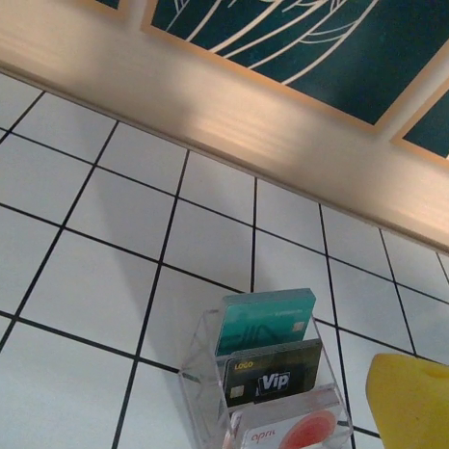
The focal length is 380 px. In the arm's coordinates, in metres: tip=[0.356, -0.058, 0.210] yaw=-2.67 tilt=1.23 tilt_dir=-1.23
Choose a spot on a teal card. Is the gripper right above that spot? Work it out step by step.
Teal card: pixel (265, 321)
Going straight down, the gripper lands: below the image
Error right in the image ≈ 0.124 m
Error up in the image ≈ 0.109 m
Image right, in the arm's axes = (cos(yaw), sin(yaw)) = (cos(-2.67), sin(-2.67)) = (-0.891, -0.454)
Image up, in the arm's axes = (-sin(yaw), cos(yaw)) = (0.454, -0.891)
Move = error right × image right + error up × image up = 0.124 × (-0.891, -0.454) + 0.109 × (0.454, -0.891) = (-0.061, -0.153) m
Target = tip + move = (0.356, -0.058) + (-0.061, -0.153) = (0.295, -0.211) m
Distance to move = √((-0.061)² + (-0.153)²) = 0.165 m
Lined up (within 0.02 m)? 0.165 ≥ 0.02, so no
